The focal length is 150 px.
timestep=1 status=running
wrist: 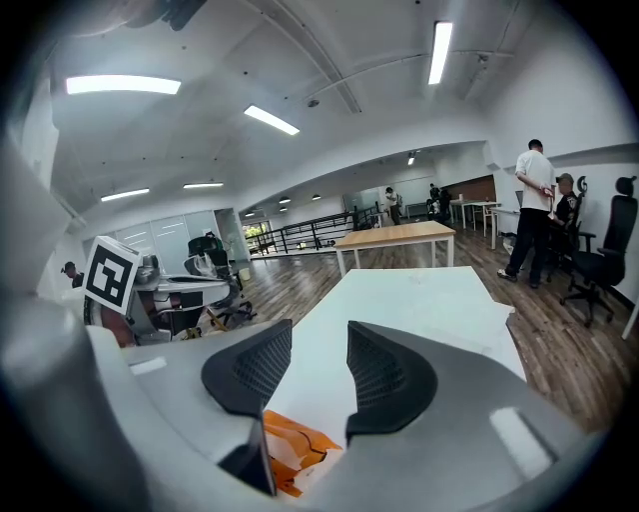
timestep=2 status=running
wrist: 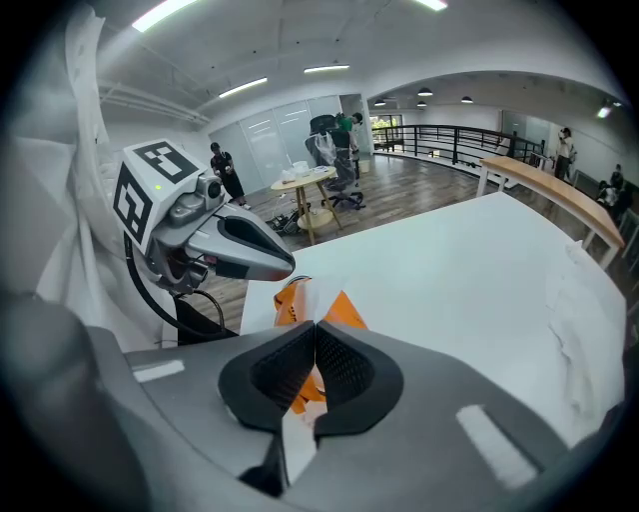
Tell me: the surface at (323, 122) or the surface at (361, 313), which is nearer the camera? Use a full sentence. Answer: Measured from the camera, the closer of the surface at (323, 122) and the surface at (361, 313) is the surface at (361, 313).
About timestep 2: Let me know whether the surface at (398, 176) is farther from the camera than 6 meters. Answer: No
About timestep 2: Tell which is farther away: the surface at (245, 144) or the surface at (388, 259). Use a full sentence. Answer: Out of the surface at (245, 144) and the surface at (388, 259), the one further from the camera is the surface at (245, 144).
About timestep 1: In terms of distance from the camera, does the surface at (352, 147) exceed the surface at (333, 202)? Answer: No
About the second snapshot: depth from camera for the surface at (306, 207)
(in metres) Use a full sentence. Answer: The picture puts the surface at (306, 207) at a depth of 1.27 meters.
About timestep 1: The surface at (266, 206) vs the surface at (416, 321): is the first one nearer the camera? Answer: No
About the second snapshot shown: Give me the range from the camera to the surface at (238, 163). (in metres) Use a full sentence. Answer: The estimated depth of the surface at (238, 163) from the camera is 3.90 meters.
